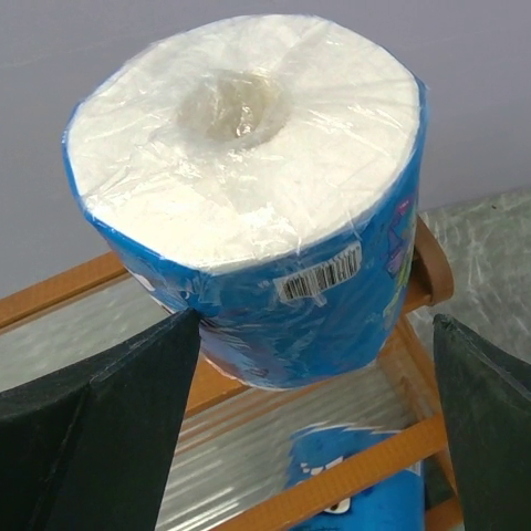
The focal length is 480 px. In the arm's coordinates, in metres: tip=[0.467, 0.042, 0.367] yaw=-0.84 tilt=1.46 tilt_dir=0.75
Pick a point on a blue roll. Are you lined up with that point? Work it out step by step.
Blue roll: at (386, 508)
Going straight down, the gripper lands at: (313, 323)
Gap right in the picture ~ 0.006 m
Gap up in the picture ~ -0.026 m
Picture right, in the arm's axes = (cos(yaw), sin(yaw)) = (cos(-0.84), sin(-0.84)) = (0.667, -0.745)
Picture up, in the arm's axes = (-sin(yaw), cos(yaw)) = (0.745, 0.667)
Move = gap right * picture right + gap up * picture up = 0.006 * (0.667, -0.745) + (-0.026) * (0.745, 0.667) = (-0.015, -0.022) m
New position = tip + move = (0.467, 0.042) + (-0.015, -0.022) = (0.452, 0.020) m
Length of the move = sqrt((-0.015)**2 + (-0.022)**2) = 0.027 m
Lined up (within 0.02 m)? 0.027 >= 0.02, so no
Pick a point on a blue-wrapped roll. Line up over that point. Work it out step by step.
Blue-wrapped roll: at (242, 144)
Going straight down, the gripper lands at: (313, 323)
Gap right in the picture ~ -0.013 m
Gap up in the picture ~ 0.035 m
Picture right, in the arm's axes = (cos(yaw), sin(yaw)) = (cos(-0.84), sin(-0.84)) = (0.667, -0.745)
Picture up, in the arm's axes = (-sin(yaw), cos(yaw)) = (0.745, 0.667)
Move = gap right * picture right + gap up * picture up = -0.013 * (0.667, -0.745) + 0.035 * (0.745, 0.667) = (0.017, 0.033) m
New position = tip + move = (0.467, 0.042) + (0.017, 0.033) = (0.484, 0.075) m
Length of the move = sqrt(0.017**2 + 0.033**2) = 0.037 m
Lined up before moving (within 0.02 m)? 0.037 >= 0.02, so no
